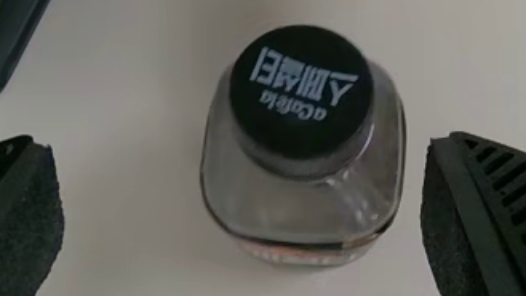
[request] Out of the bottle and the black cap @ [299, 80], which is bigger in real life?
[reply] the bottle
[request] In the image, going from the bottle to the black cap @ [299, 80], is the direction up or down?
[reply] up
